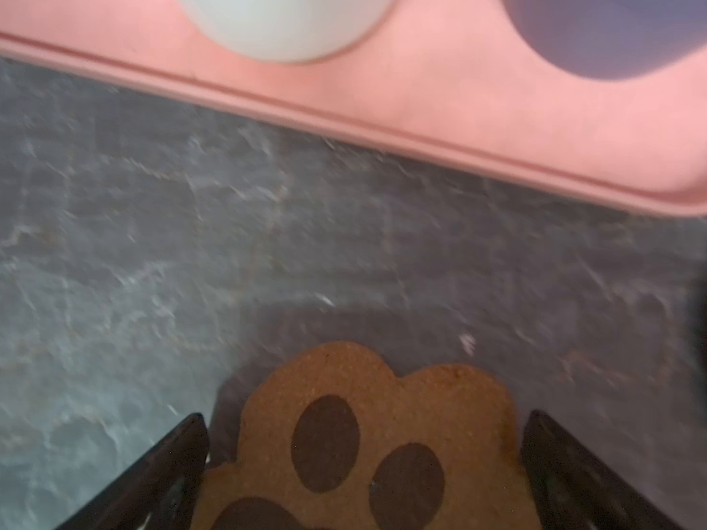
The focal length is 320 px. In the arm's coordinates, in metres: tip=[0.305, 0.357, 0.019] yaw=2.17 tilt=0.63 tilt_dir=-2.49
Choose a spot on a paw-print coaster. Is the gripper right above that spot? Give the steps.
Paw-print coaster: at (371, 448)
Spot straight below the gripper: (359, 427)
Offset right in the picture ≈ 0.004 m
Offset up in the picture ≈ -0.005 m
Picture right, in the arm's axes = (cos(yaw), sin(yaw)) = (cos(2.17), sin(2.17)) = (-0.564, 0.826)
Picture up, in the arm's axes = (-sin(yaw), cos(yaw)) = (-0.826, -0.564)
Move = offset right × picture right + offset up × picture up = 0.004 × (-0.564, 0.826) + (-0.005) × (-0.826, -0.564) = (0.002, 0.006) m
New position = tip + move = (0.305, 0.357) + (0.002, 0.006) = (0.307, 0.363) m
Distance to move = √(0.002² + 0.006²) = 0.006 m
Lined up (within 0.02 m)? 0.006 < 0.02, so yes
